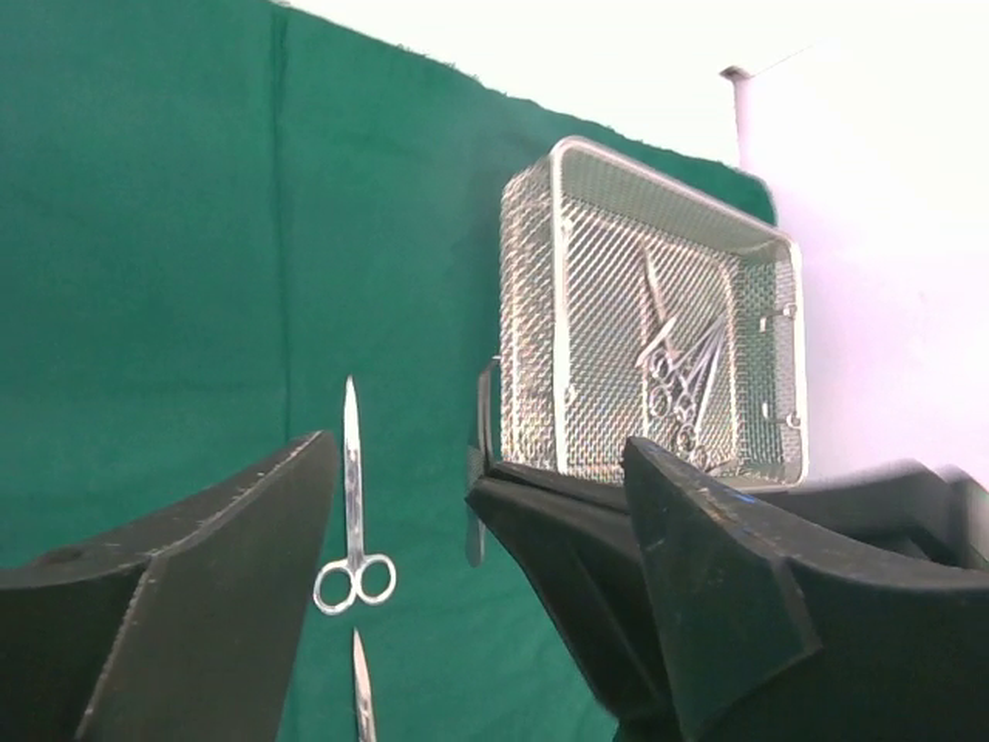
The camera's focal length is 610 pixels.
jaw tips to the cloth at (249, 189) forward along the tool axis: 21.5 centimetres
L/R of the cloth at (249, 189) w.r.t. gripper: left
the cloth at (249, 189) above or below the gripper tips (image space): above
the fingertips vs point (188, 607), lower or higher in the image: higher
